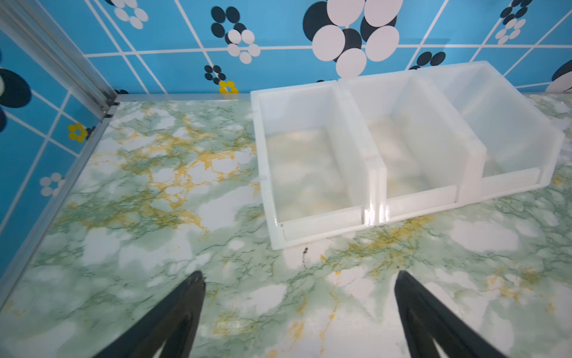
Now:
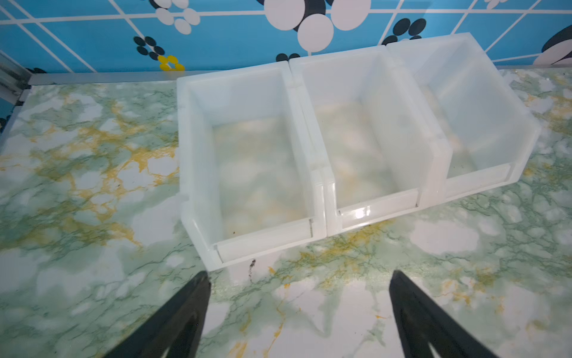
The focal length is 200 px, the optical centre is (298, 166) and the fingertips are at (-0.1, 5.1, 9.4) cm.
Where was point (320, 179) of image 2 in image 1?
[373, 168]
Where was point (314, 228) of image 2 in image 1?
[365, 215]
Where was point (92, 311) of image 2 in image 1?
[165, 285]
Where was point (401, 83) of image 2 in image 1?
[433, 97]
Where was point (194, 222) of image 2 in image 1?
[270, 198]
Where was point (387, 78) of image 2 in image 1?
[420, 94]
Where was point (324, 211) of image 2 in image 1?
[375, 198]
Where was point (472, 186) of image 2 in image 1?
[506, 187]
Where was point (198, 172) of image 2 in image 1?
[268, 162]
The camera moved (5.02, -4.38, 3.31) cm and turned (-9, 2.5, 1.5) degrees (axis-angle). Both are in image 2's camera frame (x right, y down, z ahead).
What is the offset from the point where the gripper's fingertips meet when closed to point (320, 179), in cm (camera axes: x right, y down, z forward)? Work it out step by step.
In image 1: (373, 168)
Lens distortion: small
Without the rotation = (373, 168) rotated by (9, -2.5, -1.5) degrees = (364, 135)
Parallax in x = 364 − 320 = 44 px
Pixels from centre = 364 − 298 = 66 px
Depth = (focal length × move right − pixels from centre × move ahead) ÷ parallax = (200 × 5.02 − 66 × 3.31) ÷ 44 = (1004 − 218.46) ÷ 44 = 785.54 ÷ 44 = 17.9 cm
Right of the camera = (x − centre x) × depth ÷ focal length = (320 − 298) × 17.9 ÷ 200 = 2.0 cm
Down from the camera = (y − centre y) × depth ÷ focal length = (179 − 166) × 17.9 ÷ 200 = 1.2 cm
From the fingertips = (right, down, depth) − fingertips = (2.0, 1.2, 17.9) − (-0.1, 5.1, 9.4) = (2.1, -3.9, 8.5) cm
If I closed now, would that point be between the fingertips? no
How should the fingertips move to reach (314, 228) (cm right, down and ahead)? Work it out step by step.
In image 1: (365, 215)
Lens distortion: small
Without the rotation = (365, 215) rotated by (9, -2.5, -1.5) degrees = (355, 181)
Parallax in y = 181 − 228 = -47 px
Pixels from centre = 181 − 166 = 15 px
Depth = (focal length × move down − pixels from centre × move ahead) ÷ parallax = (200 × (-4.38) − 15 × 3.31) ÷ (-47) = (-876 − 49.65) ÷ (-47) = -925.65 ÷ (-47) = 19.7 cm
Right of the camera ≈ 1.6 cm
Down from the camera ≈ 5.7 cm
From the fingertips = (right, down, depth) − fingertips = (1.6, 5.7, 19.7) − (-0.1, 5.1, 9.4) = (1.7, 0.6, 10.3) cm
If I closed now, would that point be between the fingertips? no
